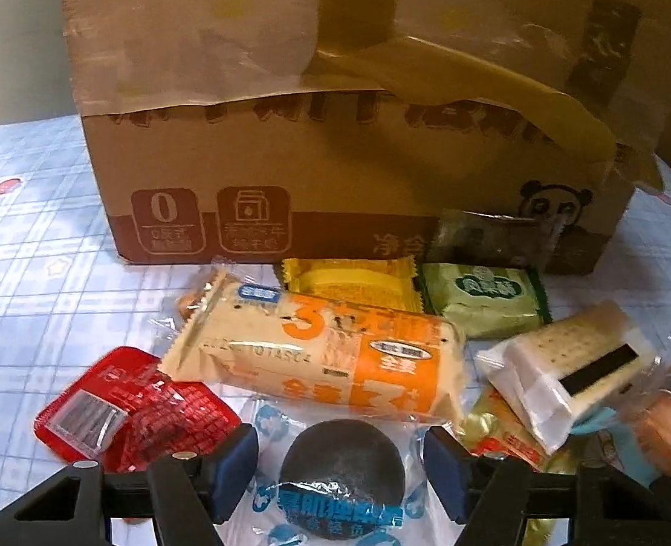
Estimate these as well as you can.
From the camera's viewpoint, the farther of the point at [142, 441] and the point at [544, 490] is the point at [142, 441].
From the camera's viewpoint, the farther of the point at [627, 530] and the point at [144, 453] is the point at [144, 453].
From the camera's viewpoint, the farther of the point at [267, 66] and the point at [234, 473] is the point at [267, 66].
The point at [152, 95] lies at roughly 6.7 in from the camera.
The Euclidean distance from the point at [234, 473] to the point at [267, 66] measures 5.8 in.
